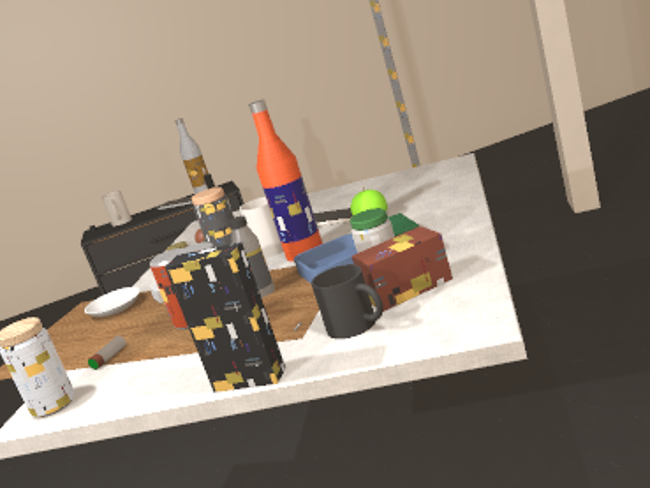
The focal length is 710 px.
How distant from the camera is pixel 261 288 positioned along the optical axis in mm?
1216

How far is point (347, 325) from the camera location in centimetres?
97.8

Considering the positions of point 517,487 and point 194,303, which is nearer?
point 194,303

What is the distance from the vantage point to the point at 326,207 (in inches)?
64.25

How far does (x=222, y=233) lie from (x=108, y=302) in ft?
0.861

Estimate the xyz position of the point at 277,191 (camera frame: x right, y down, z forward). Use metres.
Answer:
(-0.086, -0.096, 1.293)

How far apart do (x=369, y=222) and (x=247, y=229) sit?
0.214 meters

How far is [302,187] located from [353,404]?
112.6 centimetres

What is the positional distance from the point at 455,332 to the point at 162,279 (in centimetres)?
49.7

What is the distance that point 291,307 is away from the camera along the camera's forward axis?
114.4 centimetres

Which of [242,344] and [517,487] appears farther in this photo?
[517,487]

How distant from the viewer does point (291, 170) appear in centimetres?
129.0

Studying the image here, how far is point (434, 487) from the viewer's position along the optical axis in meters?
1.783

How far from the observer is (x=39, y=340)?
1011 mm

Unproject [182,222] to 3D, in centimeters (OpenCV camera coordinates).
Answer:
(-52.8, -7.9, 265.6)

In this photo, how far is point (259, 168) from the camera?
1.293 m
